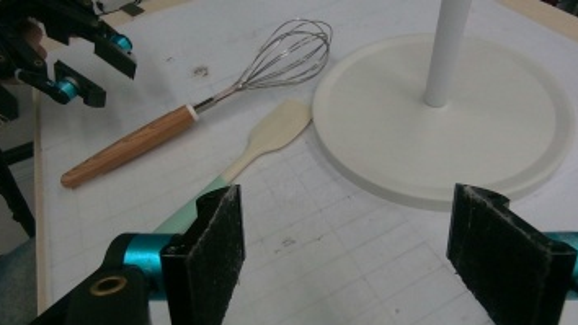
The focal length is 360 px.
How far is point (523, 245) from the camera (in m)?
0.075
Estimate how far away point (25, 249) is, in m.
0.376
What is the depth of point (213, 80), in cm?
36.9
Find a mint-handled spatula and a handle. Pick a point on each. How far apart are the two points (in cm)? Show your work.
Mint-handled spatula: at (283, 126), depth ~ 30.9 cm
Handle: at (168, 126), depth ~ 30.2 cm
Gap in the image plane ~ 9.7 cm
Depth gap = 30.9 - 30.2 = 0.7 cm
Distance = sqrt(gap in the image plane**2 + depth gap**2) = sqrt(9.7**2 + 0.7**2) = 9.7 cm
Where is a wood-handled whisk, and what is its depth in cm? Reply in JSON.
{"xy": [291, 57], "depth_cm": 37.7}
